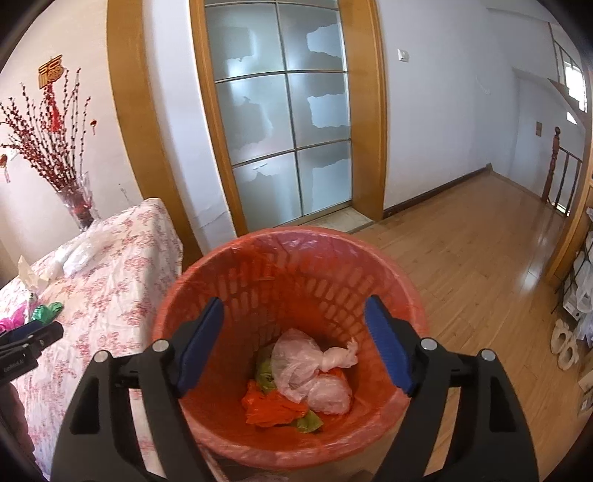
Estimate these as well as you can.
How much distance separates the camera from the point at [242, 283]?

Estimated at 324 mm.

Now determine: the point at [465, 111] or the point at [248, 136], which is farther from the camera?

The point at [465, 111] is the farther one.

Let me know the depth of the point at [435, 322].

887 mm.

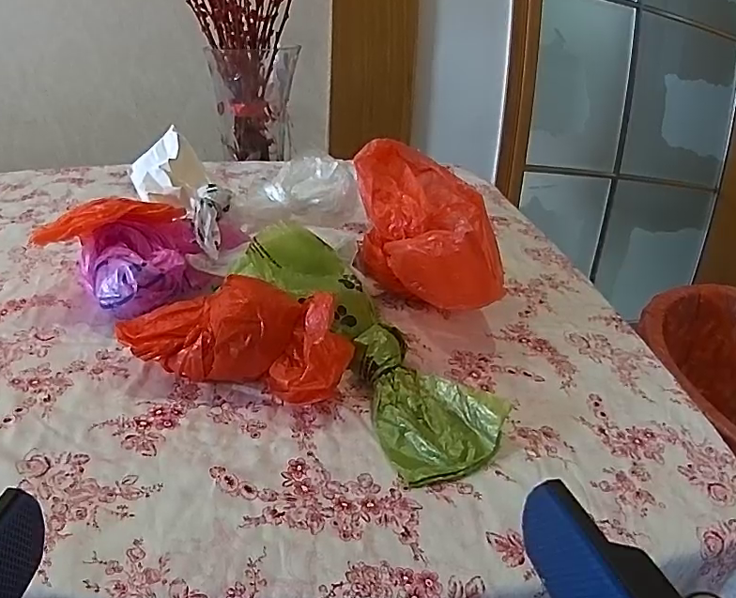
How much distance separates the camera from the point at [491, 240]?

Estimated at 384 mm.

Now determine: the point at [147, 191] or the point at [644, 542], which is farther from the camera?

The point at [147, 191] is the farther one.

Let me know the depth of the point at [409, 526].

235 mm.

